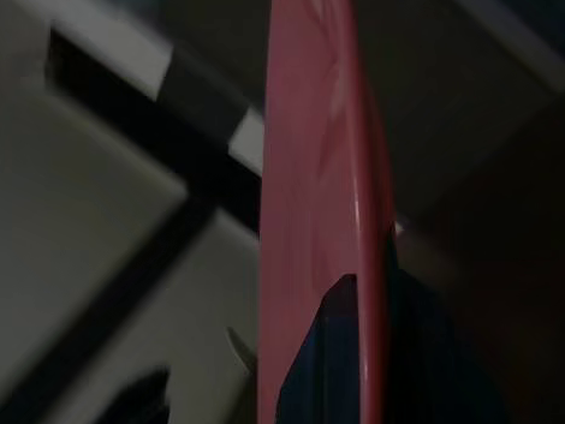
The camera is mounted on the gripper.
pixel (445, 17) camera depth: 86.4cm
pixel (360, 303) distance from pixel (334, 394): 1.4cm
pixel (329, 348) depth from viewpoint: 7.5cm
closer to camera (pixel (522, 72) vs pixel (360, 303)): pixel (360, 303)
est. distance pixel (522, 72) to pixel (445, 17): 17.0cm
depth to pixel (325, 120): 13.4cm
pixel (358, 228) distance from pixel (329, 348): 1.9cm
